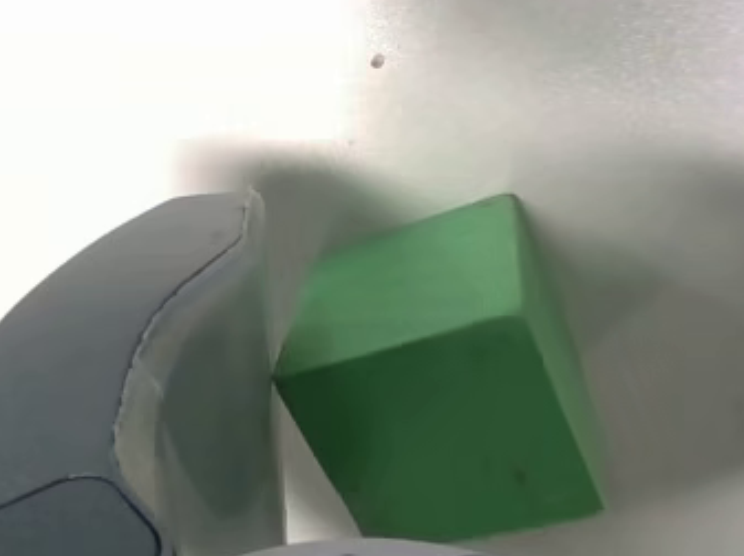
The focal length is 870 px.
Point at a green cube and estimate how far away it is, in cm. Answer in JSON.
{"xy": [429, 380], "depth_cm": 12.8}
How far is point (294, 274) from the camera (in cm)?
17.1
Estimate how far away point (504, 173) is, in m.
0.15
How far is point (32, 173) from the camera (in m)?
0.17
